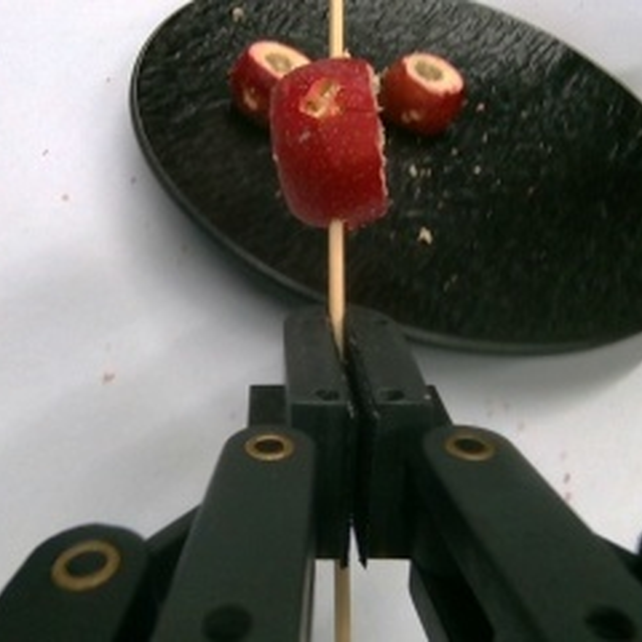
Query: Which is more close to camera, the red fruit slice seen at <327, 140> or the black plate seen at <552, 199>?
Result: The red fruit slice.
Query: Determine whether the red fruit slice seen at <327, 140> is wider than 2 inches. (yes/no)
Result: No.
